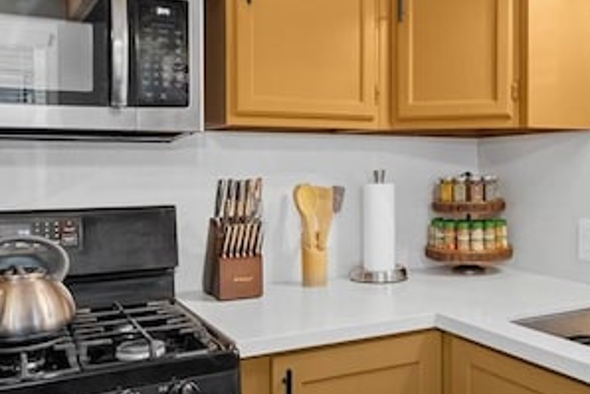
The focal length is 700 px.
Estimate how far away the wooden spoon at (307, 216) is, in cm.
213.9
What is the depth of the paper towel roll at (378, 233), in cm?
213.9
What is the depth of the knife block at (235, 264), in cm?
193.5
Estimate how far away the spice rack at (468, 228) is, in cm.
227.7
